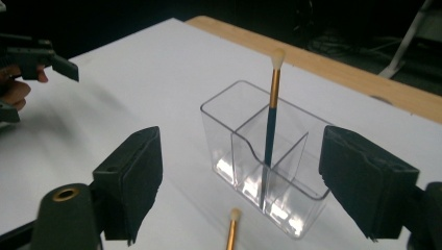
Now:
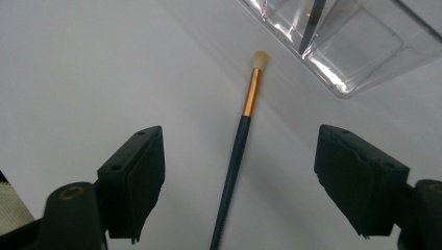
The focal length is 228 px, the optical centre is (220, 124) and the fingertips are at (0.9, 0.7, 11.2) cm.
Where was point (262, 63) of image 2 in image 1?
[236, 216]
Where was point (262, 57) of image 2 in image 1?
[236, 212]
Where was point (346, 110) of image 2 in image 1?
[300, 248]
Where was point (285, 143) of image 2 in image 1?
out of view
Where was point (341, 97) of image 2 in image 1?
[295, 239]
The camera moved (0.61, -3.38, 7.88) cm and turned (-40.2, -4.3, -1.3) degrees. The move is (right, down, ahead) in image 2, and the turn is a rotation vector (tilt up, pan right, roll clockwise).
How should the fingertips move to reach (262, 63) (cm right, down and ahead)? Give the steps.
Same point in image 1: (236, 216)
Lens distortion: small, but the parallax is too slight for a reliable depth
Depth: about 15.9 cm
Right of the camera = (x - centre x) * depth / focal length = (262 - 220) * 15.9 / 228 = 2.9 cm
Down from the camera = (y - centre y) * depth / focal length = (63 - 124) * 15.9 / 228 = -4.3 cm
Offset = (right, down, depth) - fingertips = (2.9, -4.3, 15.9) - (0.9, 0.7, 11.2) = (2.0, -5.0, 4.7) cm
Would closing now pinch that exact spot? no
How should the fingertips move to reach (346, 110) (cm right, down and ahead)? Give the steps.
Same point in image 1: (300, 248)
Lens distortion: small
With the camera's turn undone = (300, 248) rotated by (40.2, 4.3, 1.3) degrees = (310, 80)
Shift in x = 310 - 346 = -36 px
Pixels from centre = 310 - 220 = 90 px
Depth = (focal length * move right - pixels from centre * move ahead) / shift = (228 * 0.61 - 90 * 7.88) / (-36) = (139.08 - 709.2) / (-36) = -570.12 / (-36) = 15.8 cm
Right of the camera = (x - centre x) * depth / focal length = (346 - 220) * 15.8 / 228 = 8.7 cm
Down from the camera = (y - centre y) * depth / focal length = (110 - 124) * 15.8 / 228 = -1.0 cm
Offset = (right, down, depth) - fingertips = (8.7, -1.0, 15.8) - (0.9, 0.7, 11.2) = (7.8, -1.7, 4.6) cm
Would closing now pinch that exact spot? no
